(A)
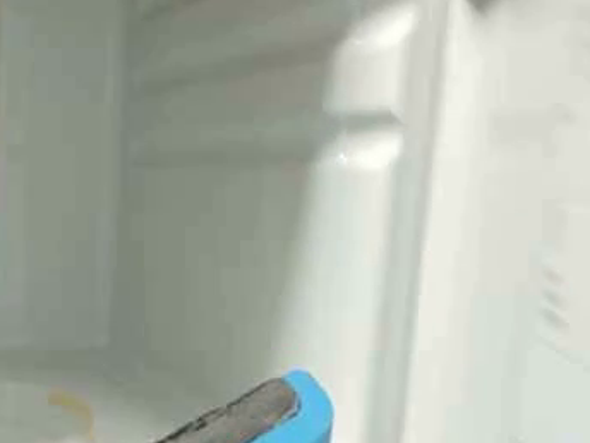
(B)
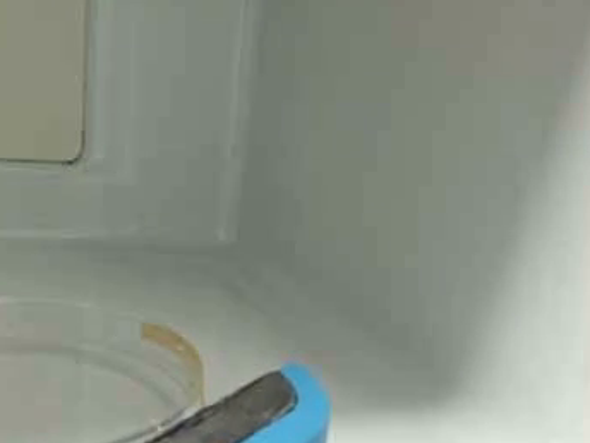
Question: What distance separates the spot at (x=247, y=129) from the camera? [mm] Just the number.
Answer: 382

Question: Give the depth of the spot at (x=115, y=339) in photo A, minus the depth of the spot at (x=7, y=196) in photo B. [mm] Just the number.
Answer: 128

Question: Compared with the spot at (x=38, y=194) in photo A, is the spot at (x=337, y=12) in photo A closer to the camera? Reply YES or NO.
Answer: YES

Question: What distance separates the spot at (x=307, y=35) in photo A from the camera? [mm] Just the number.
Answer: 329

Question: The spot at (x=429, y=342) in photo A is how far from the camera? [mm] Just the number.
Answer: 267

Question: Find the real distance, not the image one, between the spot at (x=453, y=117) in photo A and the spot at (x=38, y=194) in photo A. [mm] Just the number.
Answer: 293

